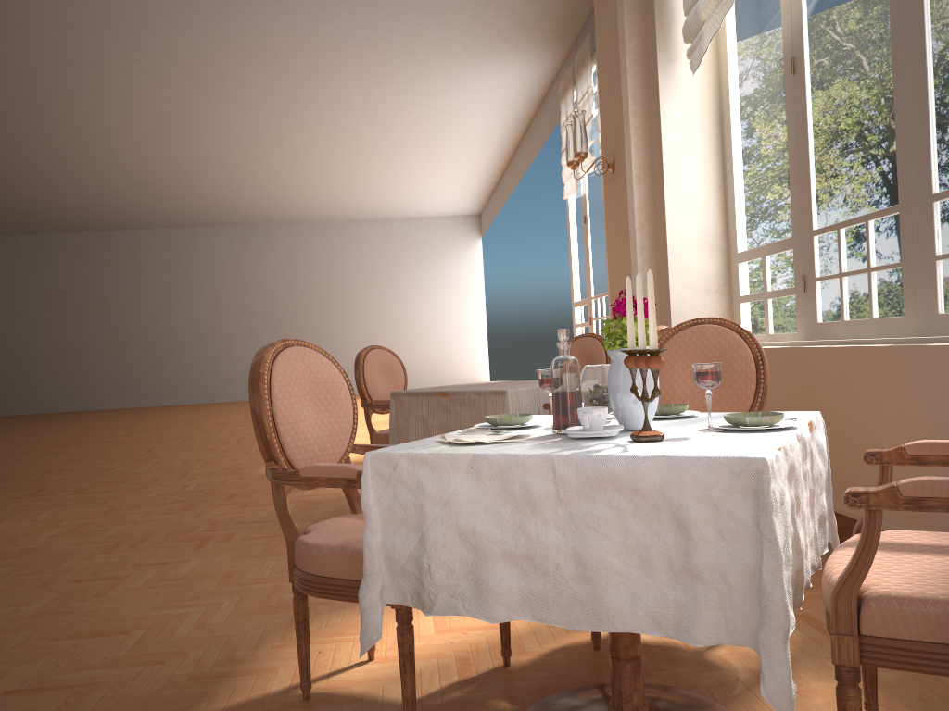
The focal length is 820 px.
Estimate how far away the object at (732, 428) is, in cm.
166.8
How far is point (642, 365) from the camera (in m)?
1.533
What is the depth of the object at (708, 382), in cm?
164.1
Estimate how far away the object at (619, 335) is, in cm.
175.0
